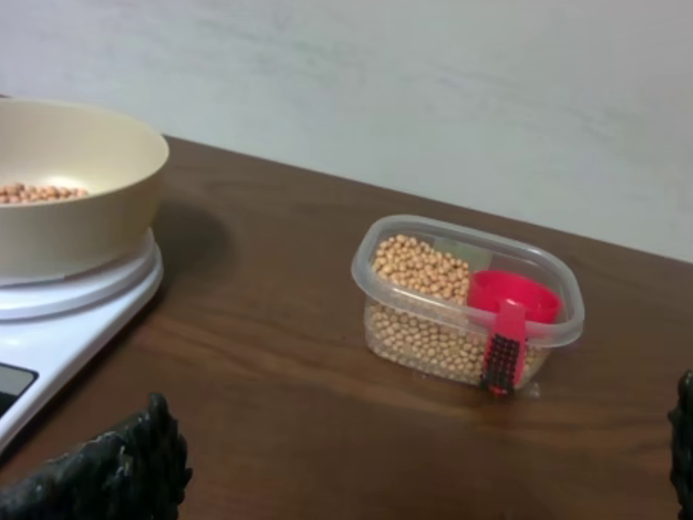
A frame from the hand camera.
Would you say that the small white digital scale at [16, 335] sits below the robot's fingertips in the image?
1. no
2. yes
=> 1
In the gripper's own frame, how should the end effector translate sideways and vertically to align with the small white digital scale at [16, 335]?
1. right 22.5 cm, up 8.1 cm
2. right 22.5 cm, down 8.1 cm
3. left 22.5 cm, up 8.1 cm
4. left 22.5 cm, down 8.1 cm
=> 4
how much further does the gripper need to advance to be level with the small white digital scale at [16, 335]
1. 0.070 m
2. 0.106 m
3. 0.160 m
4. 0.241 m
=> 3
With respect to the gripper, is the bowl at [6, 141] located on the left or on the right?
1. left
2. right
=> 1
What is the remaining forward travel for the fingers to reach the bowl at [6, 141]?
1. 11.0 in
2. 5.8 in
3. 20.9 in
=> 1
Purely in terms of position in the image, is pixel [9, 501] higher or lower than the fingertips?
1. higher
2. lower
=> 2
